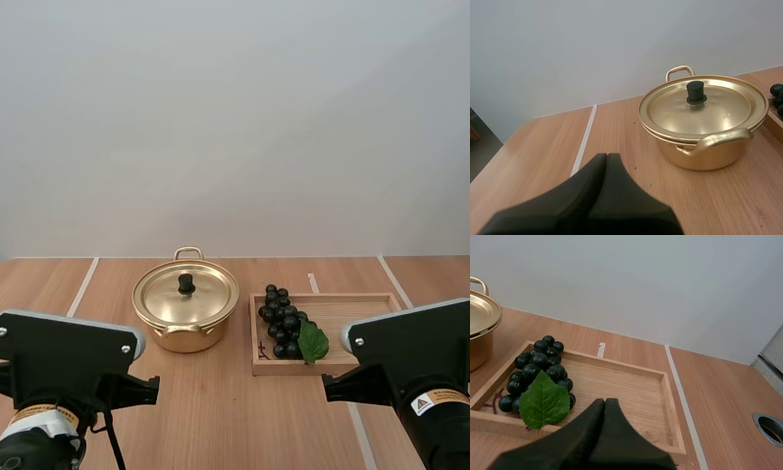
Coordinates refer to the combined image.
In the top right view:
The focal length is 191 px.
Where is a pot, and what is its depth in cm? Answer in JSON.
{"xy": [699, 147], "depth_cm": 19.6}
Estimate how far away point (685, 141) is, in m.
0.21
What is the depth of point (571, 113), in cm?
50.9
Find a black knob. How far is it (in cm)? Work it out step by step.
Location: (695, 92)
Edge pixels: (696, 81), (697, 104)
Size in pixels = sqrt((697 - 696)^2 + (104 - 81)^2) = 23 px
Physical size: about 3.2 cm
Depth = focal length * physical size / size in pixels = 191 * 3.2 / 23 = 26.6 cm
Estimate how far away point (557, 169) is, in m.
0.33
